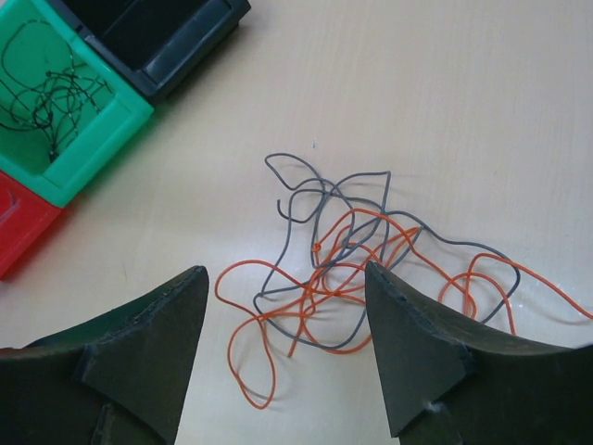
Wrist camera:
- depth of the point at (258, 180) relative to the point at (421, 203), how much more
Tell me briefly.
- The front-to-back separation from the point at (421, 203) back to the point at (258, 180) is 4.6 cm.
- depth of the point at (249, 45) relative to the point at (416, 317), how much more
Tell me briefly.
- The front-to-back separation from the point at (416, 317) back to the point at (249, 45) is 24.2 cm.
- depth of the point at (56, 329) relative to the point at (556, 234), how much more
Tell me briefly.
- The front-to-back separation from the point at (556, 234) back to the point at (56, 329) is 10.2 cm.
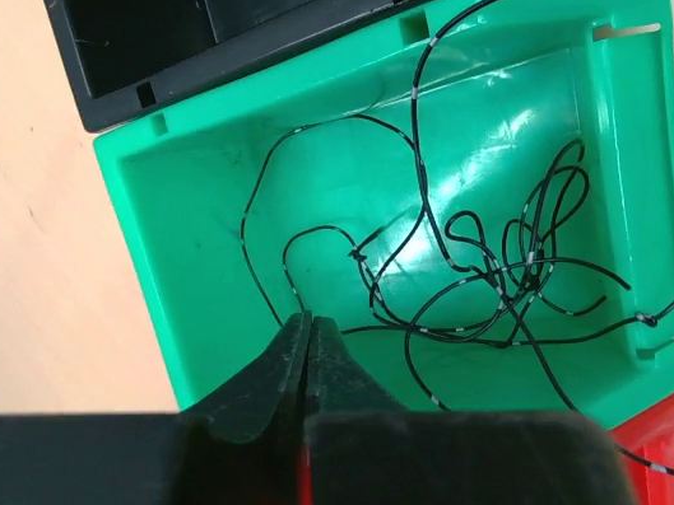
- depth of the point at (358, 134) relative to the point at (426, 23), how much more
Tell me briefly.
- The front-to-back separation from the point at (426, 23) back to the point at (358, 134) is 9.1 cm.
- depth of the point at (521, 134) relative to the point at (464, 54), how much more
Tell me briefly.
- The front-to-back separation from the point at (464, 54) back to the point at (521, 134) is 4.3 cm.
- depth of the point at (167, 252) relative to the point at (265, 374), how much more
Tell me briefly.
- The front-to-back separation from the point at (265, 374) back to the point at (167, 252) is 9.5 cm.
